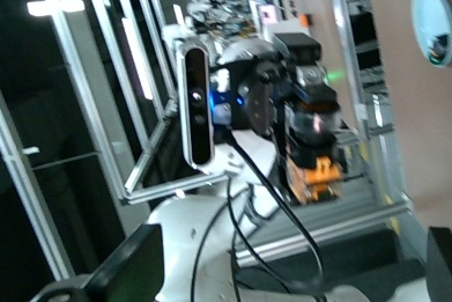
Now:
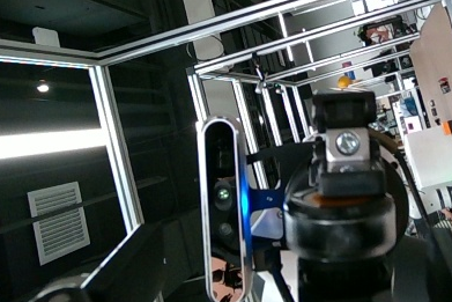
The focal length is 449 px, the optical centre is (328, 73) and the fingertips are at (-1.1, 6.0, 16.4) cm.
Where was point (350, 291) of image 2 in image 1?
[323, 144]
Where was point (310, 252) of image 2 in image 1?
[301, 129]
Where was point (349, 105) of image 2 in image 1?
[307, 51]
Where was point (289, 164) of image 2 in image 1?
[238, 74]
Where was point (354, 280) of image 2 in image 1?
[324, 140]
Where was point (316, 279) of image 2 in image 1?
[306, 140]
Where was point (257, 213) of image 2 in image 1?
[214, 107]
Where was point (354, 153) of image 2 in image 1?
[315, 80]
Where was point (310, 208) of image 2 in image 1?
[300, 108]
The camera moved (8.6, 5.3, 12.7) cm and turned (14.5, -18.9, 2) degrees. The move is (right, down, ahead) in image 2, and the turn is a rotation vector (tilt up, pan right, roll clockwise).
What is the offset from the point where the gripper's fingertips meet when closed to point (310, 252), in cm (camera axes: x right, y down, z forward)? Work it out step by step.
Match in image 1: (301, 129)
Lens distortion: small
With the camera's turn undone = (301, 129) rotated by (-14.5, 18.9, -2) degrees = (461, 255)
Shift in x = 461 − 310 = 151 px
Pixels from centre = 461 − 328 = 133 px
Depth = (focal length × move right − pixels from centre × move ahead) ÷ shift = (449 × 8.6 − 133 × 12.7) ÷ 151 = (3861.4 − 1689.1) ÷ 151 = 2172.3 ÷ 151 = 14.4 cm
Right of the camera = (x − centre x) × depth ÷ focal length = (310 − 328) × 14.4 ÷ 449 = -0.6 cm
Down from the camera = (y − centre y) × depth ÷ focal length = (252 − 73) × 14.4 ÷ 449 = 5.7 cm
From the fingertips = (right, down, depth) − fingertips = (-0.6, 5.7, 14.4) − (-1.1, 6.0, 16.4) = (0.5, -0.3, -2.0) cm
Between the fingers? yes
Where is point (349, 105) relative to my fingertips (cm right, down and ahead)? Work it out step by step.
Match in image 1: (307, 51)
Lens distortion: small
With the camera's turn undone = (307, 51) rotated by (-14.5, 18.9, -2) degrees = (462, 167)
Shift in x = 462 − 349 = 113 px
Pixels from centre = 462 − 328 = 134 px
Depth = (focal length × move right − pixels from centre × move ahead) ÷ shift = (449 × 8.6 − 134 × 12.7) ÷ 113 = (3861.4 − 1701.8) ÷ 113 = 2159.6 ÷ 113 = 19.1 cm
Right of the camera = (x − centre x) × depth ÷ focal length = (349 − 328) × 19.1 ÷ 449 = 0.9 cm
Down from the camera = (y − centre y) × depth ÷ focal length = (105 − 73) × 19.1 ÷ 449 = 1.4 cm
From the fingertips = (right, down, depth) − fingertips = (0.9, 1.4, 19.1) − (-1.1, 6.0, 16.4) = (2.0, -4.6, 2.7) cm
Between the fingers? no
